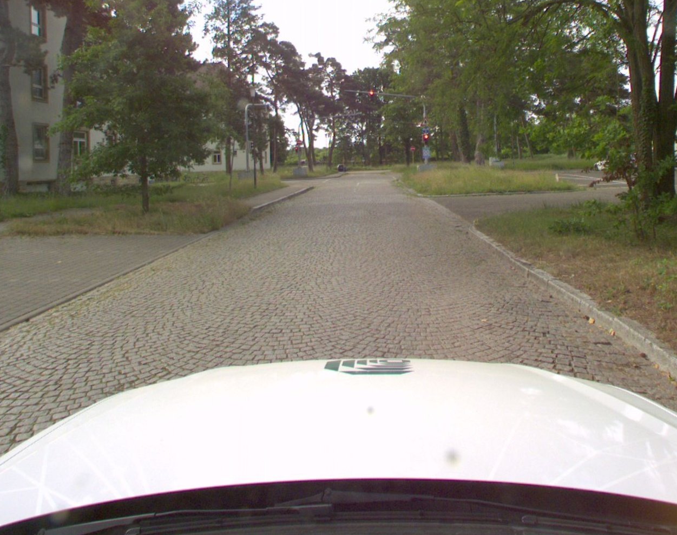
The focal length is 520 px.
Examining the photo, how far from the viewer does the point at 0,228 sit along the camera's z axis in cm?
1344

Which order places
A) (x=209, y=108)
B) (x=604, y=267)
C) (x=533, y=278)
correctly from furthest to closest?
(x=209, y=108) → (x=533, y=278) → (x=604, y=267)

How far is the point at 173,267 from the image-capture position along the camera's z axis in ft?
28.3

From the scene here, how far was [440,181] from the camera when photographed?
25.5 m

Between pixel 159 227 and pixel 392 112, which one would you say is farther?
pixel 392 112

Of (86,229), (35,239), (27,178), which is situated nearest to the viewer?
(35,239)

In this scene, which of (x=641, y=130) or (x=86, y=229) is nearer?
(x=641, y=130)

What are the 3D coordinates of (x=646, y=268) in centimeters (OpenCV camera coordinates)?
(328, 1, 555)

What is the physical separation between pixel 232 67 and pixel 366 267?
51.6 metres

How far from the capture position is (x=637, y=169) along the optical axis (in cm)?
777

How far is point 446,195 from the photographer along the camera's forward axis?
2214 cm

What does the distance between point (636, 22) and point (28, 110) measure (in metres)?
30.5

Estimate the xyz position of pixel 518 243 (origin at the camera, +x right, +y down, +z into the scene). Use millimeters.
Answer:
(2869, -389, 8320)

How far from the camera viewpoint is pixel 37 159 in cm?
3007

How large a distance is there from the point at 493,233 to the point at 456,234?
138 cm

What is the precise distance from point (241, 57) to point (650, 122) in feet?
176

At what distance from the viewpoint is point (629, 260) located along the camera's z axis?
5859 mm

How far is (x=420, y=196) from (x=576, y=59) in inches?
510

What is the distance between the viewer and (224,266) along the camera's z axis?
27.4 feet

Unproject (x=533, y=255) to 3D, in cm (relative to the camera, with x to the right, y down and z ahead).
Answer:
(286, -19, 765)

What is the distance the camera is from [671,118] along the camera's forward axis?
32.1 feet

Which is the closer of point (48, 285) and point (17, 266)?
point (48, 285)

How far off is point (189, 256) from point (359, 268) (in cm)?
369
